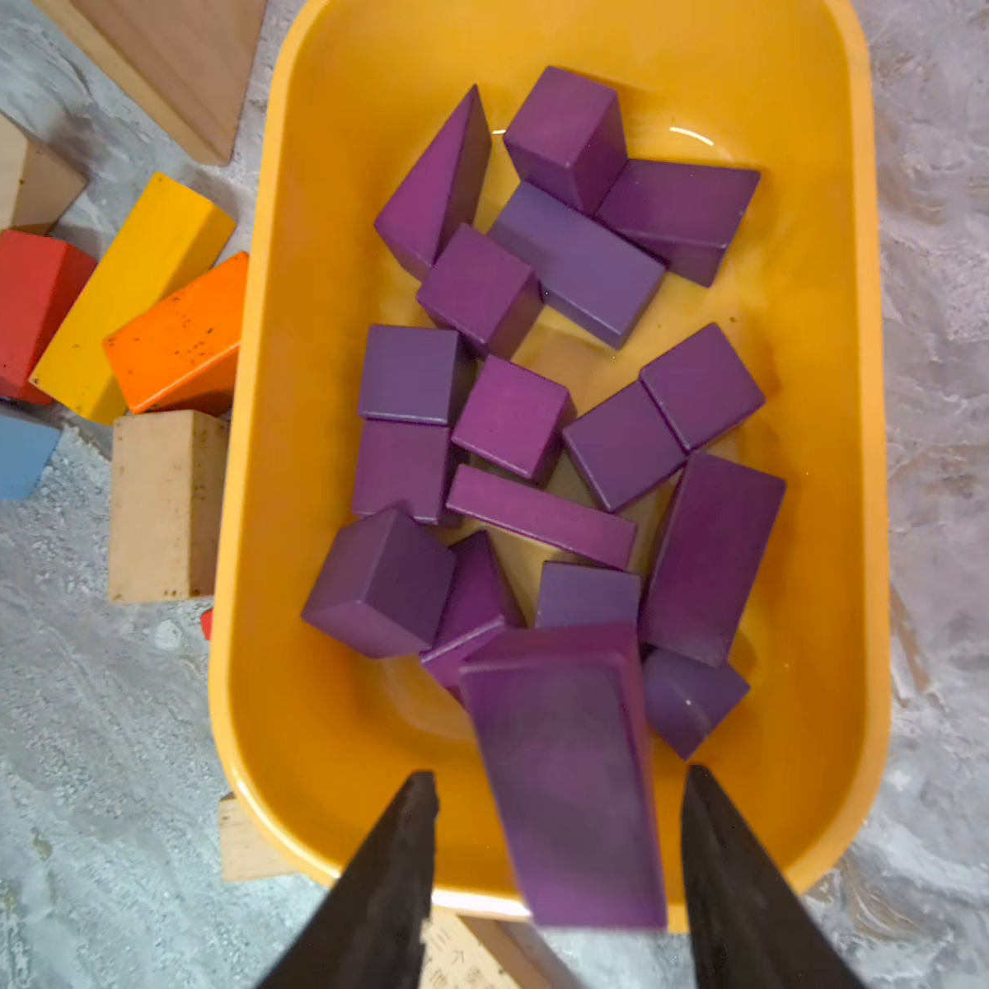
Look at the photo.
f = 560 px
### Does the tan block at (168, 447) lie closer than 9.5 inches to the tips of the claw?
Yes.

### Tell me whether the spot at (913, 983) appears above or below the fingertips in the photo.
Below.

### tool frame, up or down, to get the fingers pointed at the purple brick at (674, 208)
Up.

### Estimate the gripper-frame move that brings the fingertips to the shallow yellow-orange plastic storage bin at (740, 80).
Right 2.4 inches / up 4.6 inches / forward 6.1 inches.

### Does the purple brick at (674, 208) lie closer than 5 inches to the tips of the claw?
No.

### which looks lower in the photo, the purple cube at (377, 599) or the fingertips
The fingertips.

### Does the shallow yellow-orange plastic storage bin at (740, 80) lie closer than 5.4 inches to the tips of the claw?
No.

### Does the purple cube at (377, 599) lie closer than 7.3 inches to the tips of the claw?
Yes.

